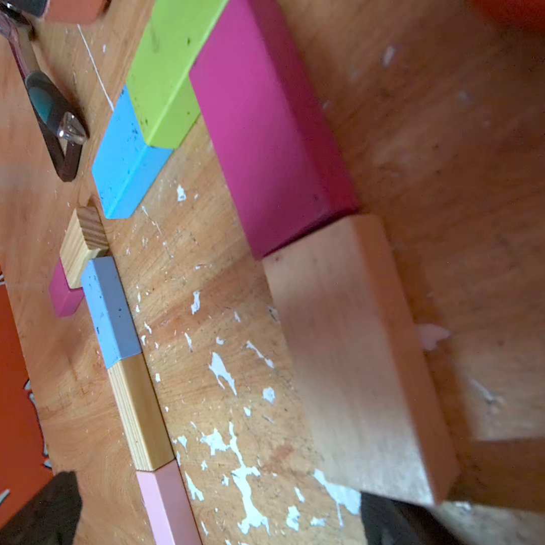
> Hey, is the magenta block at (261, 130) within 3 inches of your fingertips right now? Return JSON.
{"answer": false}
> Is the gap between the fingertips and the pale wooden block at (350, 355) smaller than 1 inch? Return JSON.
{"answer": false}
> Quick one: in the hand's frame, is the green block at (168, 73) up or down from the tool line, and how far, in inches? Return JSON. Use signs: + is down.
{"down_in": -4}
> Would moving the gripper 2 inches in its pointing direction leave it still before the green block at (168, 73)? Return JSON.
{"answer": true}
